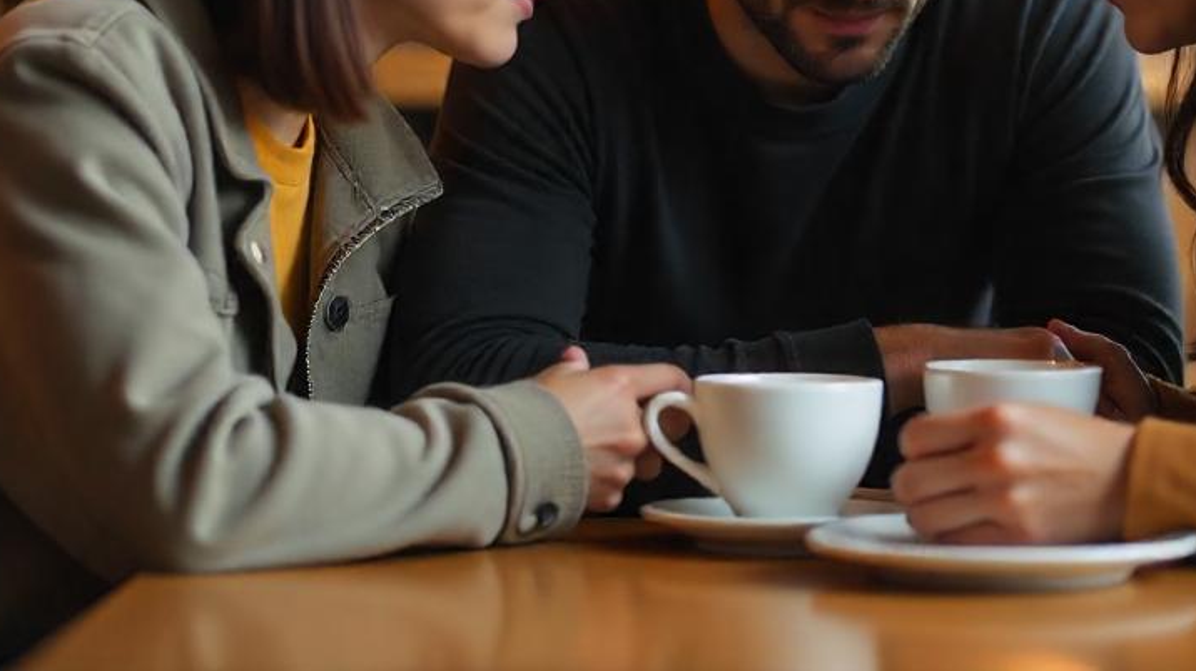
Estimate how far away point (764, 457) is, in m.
1.276
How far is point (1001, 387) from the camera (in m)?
1.258
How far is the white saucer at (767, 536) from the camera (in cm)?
126.7
